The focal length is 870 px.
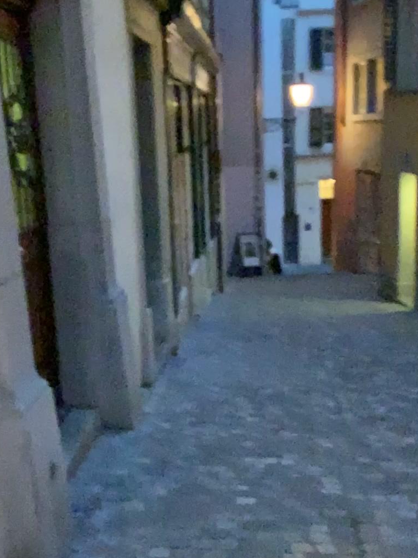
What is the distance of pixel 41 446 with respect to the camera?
3229mm

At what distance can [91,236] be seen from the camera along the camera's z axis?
16.0ft

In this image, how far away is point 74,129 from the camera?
4.78 m

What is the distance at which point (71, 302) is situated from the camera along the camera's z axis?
4915 millimetres

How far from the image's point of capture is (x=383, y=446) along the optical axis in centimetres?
476

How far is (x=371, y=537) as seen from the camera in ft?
11.5
